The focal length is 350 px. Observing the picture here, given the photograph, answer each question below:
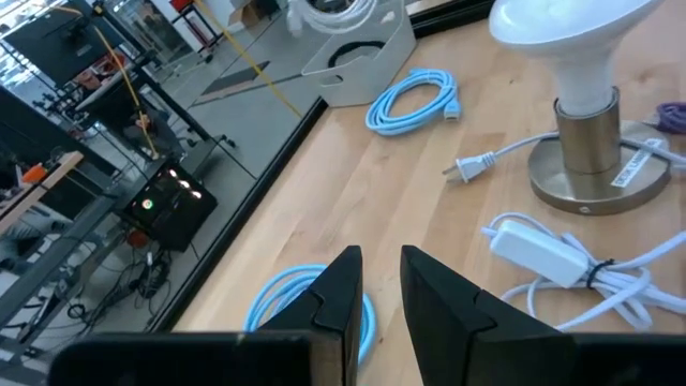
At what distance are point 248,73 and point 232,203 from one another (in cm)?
255.9

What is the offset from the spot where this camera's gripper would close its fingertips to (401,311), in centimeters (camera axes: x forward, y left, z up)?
(19.8, -3.9, -8.3)

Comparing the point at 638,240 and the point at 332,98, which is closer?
the point at 638,240

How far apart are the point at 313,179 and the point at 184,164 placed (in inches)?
110.37

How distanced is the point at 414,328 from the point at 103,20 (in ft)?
9.872

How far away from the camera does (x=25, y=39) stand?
2.117 meters

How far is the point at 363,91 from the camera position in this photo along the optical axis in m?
0.559

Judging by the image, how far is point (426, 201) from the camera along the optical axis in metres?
0.378

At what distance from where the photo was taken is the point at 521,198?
0.319m

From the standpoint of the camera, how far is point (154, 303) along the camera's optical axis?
2117 mm

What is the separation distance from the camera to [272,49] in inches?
177.75

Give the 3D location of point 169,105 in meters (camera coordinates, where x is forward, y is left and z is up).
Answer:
(2.866, 1.459, 0.755)

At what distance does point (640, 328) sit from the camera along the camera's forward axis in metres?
0.213

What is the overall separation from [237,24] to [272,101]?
3.189 metres

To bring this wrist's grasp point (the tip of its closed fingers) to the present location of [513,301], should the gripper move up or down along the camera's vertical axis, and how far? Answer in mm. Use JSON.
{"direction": "down", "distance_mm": 61}

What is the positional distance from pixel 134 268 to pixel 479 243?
281.2 cm

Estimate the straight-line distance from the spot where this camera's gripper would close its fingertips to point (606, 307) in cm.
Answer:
18.1

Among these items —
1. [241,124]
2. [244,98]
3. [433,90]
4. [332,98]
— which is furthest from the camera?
[244,98]

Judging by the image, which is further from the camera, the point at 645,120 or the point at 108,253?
the point at 108,253

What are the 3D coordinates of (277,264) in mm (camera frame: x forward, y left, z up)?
(437, 86, -85)

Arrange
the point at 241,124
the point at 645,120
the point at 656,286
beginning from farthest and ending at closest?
the point at 241,124
the point at 645,120
the point at 656,286

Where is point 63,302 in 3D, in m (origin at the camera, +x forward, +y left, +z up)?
(2.306, 1.892, -0.714)

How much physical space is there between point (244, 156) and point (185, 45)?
3.732 meters

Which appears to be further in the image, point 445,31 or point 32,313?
point 32,313

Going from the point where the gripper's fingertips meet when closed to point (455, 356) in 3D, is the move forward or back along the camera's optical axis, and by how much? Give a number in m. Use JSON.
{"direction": "back", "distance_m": 0.045}

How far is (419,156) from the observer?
431mm

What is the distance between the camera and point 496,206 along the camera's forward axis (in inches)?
12.90
